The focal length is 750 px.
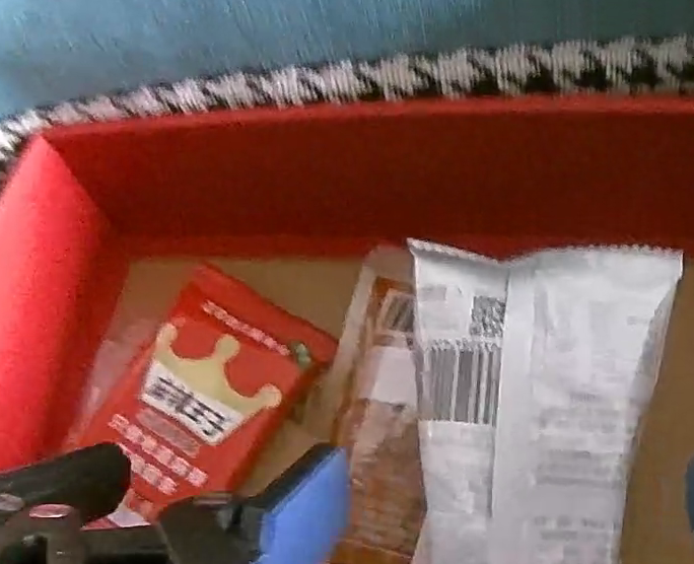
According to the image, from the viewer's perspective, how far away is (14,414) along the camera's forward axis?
0.831 ft

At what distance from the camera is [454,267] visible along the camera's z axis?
200 millimetres

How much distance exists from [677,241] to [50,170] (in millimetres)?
230

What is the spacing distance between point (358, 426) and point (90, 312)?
0.424 feet

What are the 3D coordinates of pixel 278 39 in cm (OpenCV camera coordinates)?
(-2.3, -7.4, 22.5)

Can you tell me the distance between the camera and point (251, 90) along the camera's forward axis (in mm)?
240

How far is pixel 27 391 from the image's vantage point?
26.0 centimetres

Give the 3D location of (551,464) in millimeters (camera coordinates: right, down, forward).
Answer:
(49, 45, 176)

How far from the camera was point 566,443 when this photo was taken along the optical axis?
177 millimetres

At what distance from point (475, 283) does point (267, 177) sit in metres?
0.095

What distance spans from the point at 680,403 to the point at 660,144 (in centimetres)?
8.2

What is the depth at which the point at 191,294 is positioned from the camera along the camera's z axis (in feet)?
0.892

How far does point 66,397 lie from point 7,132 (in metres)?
0.102

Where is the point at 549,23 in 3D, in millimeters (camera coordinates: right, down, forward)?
(58, -78, 212)

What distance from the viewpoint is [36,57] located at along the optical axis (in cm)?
24.1

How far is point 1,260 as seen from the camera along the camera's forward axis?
0.824 feet

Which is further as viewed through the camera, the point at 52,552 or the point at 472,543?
the point at 472,543

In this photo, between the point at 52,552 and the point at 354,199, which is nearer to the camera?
the point at 52,552

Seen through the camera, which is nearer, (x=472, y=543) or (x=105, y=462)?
(x=105, y=462)

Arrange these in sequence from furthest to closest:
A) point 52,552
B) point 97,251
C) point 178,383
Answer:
1. point 97,251
2. point 178,383
3. point 52,552

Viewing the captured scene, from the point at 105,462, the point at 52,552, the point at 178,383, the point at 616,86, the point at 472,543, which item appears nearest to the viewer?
the point at 52,552

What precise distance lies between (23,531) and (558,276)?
14.3 cm

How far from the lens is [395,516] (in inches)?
8.10
